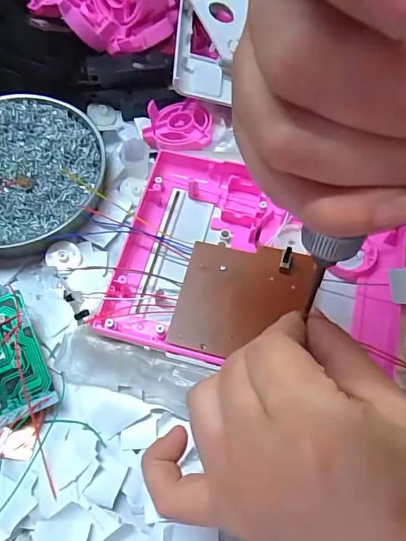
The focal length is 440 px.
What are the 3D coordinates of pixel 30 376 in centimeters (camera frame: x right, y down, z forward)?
(-10.1, 6.2, 24.8)

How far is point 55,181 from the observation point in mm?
322

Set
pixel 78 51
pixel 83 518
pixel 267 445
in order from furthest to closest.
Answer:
pixel 78 51, pixel 83 518, pixel 267 445

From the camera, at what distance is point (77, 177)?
325 millimetres

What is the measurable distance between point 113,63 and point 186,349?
23.9 centimetres

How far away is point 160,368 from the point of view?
239 millimetres

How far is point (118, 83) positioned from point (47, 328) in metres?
0.20

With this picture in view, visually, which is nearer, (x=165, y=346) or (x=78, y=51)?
(x=165, y=346)

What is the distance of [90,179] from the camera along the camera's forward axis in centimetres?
32.6

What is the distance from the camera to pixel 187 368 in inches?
9.29

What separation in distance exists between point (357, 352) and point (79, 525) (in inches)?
6.76

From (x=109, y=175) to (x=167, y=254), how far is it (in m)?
0.10

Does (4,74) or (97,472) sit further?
(4,74)

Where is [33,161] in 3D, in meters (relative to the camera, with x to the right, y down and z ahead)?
(-0.129, -0.083, 0.328)

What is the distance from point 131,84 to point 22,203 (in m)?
0.13

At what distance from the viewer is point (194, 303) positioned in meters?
0.25

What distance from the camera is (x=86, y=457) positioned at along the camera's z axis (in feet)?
0.79

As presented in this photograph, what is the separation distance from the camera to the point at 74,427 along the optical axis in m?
0.25

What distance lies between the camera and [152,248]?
0.27 m

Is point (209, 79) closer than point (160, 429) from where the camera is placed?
No

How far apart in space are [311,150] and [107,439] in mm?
203

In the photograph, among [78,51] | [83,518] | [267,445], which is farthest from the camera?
[78,51]

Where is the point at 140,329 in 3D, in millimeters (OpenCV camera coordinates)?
(-36, 34, 250)
